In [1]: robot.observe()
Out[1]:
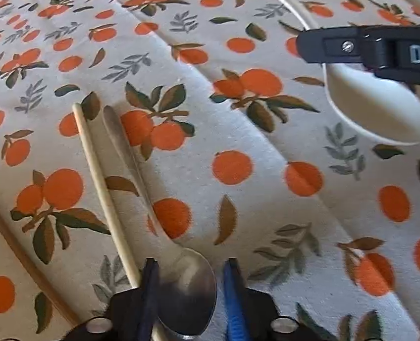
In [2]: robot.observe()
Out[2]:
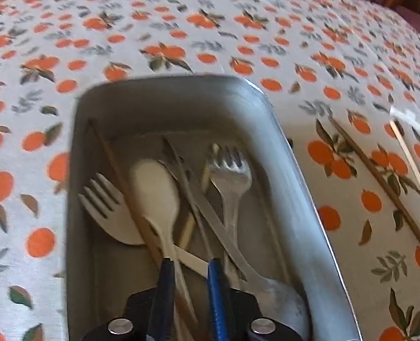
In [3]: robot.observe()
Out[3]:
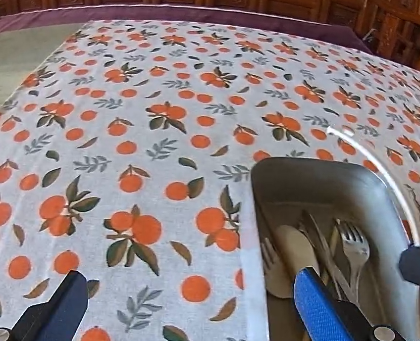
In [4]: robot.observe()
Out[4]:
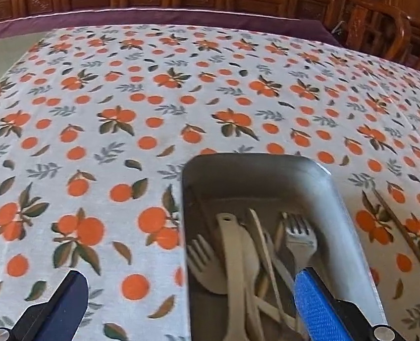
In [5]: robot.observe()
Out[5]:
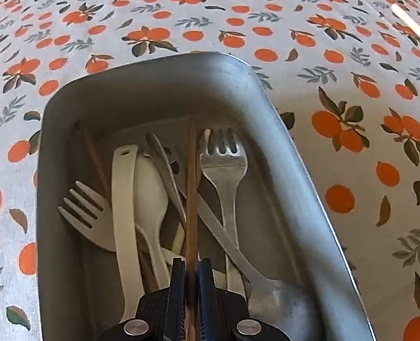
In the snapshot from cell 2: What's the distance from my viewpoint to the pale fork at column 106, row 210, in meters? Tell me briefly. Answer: That's 0.170 m.
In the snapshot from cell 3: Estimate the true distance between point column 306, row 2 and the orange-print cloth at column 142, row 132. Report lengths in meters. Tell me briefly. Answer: 1.138 m or so.
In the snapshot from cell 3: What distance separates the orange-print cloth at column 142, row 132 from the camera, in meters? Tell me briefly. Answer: 0.324 m, roughly.
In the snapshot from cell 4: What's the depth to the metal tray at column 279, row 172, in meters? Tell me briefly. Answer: About 0.253 m.
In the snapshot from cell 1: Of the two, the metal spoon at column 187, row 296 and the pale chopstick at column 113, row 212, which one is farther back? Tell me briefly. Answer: I'd go with the pale chopstick.
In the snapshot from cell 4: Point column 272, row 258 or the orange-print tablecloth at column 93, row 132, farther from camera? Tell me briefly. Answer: Probably the orange-print tablecloth at column 93, row 132.
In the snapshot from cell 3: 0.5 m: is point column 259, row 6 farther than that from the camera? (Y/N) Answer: Y
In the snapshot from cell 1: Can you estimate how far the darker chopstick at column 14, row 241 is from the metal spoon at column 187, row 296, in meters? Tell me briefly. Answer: Just about 0.102 m.
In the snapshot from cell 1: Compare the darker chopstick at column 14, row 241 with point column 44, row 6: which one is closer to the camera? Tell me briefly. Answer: That's the darker chopstick at column 14, row 241.
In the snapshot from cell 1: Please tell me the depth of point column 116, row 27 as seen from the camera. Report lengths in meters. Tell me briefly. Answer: 0.240 m or so.
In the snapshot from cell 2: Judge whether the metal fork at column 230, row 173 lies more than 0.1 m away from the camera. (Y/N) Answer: Y
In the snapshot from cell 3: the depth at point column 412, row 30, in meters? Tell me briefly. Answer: Point column 412, row 30 sits about 0.758 m away.
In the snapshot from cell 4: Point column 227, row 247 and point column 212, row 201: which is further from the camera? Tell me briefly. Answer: That would be point column 212, row 201.
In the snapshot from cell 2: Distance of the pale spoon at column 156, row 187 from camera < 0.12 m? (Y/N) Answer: N
